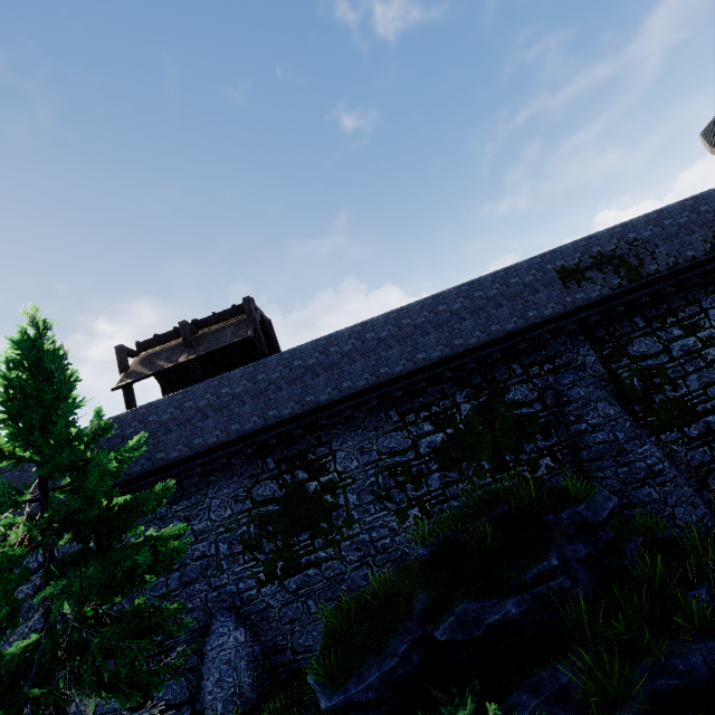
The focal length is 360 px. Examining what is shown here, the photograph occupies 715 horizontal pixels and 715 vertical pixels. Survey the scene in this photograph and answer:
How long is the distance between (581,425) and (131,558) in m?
13.1

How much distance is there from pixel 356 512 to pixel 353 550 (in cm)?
124

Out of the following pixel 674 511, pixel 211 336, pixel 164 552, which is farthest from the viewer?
pixel 211 336

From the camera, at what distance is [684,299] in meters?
13.7

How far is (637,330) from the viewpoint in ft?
44.4

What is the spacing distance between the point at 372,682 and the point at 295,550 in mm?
6559

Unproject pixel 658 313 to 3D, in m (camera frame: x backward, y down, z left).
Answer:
(-13.62, -1.68, -11.47)

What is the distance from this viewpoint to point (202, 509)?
13.3 metres

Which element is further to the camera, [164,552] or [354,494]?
[354,494]

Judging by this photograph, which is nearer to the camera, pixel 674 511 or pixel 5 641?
pixel 674 511

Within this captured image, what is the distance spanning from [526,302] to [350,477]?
9.40m

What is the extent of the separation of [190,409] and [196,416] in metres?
0.36

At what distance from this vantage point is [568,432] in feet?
41.9

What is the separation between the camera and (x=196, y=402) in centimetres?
1387

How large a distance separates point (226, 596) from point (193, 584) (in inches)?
49.8

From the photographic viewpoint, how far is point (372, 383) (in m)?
13.4

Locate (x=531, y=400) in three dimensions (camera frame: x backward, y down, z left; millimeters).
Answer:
(-13250, 1594, -6439)

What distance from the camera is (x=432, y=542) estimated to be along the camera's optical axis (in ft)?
28.8

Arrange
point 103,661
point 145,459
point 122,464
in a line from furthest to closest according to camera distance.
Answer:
point 145,459 → point 122,464 → point 103,661

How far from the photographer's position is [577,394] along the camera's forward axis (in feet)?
41.2

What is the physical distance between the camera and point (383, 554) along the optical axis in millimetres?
12414

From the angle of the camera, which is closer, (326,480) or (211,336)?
(326,480)

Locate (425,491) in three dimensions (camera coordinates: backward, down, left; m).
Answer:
(-12.80, 4.78, -2.42)
